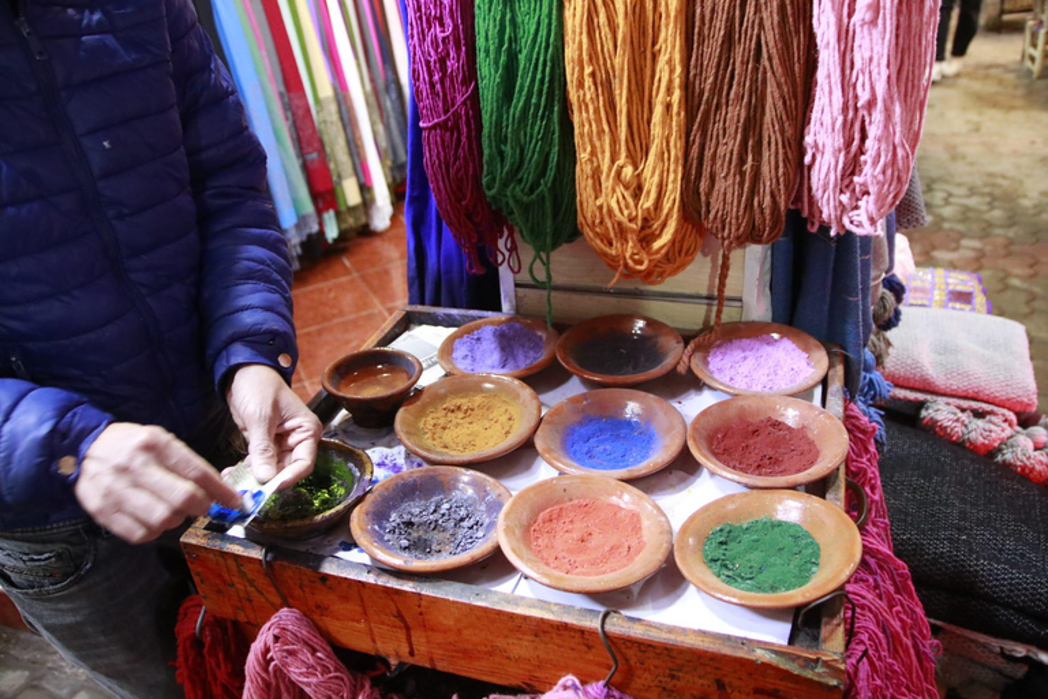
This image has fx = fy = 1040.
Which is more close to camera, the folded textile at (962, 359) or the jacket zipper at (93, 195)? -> That's the jacket zipper.
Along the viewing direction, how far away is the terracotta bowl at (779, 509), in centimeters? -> Depth: 99.8 cm.
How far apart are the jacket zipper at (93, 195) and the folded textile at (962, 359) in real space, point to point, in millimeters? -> Roughly 1257 mm in a straight line.
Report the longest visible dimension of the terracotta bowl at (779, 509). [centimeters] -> 17.3 cm.
